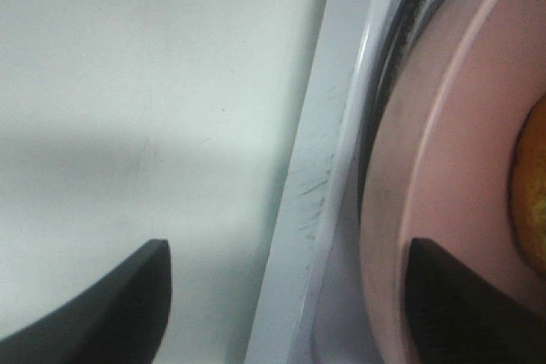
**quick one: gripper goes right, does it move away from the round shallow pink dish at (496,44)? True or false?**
false

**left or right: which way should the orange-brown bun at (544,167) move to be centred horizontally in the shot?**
left

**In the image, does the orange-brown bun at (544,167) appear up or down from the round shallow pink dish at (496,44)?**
down

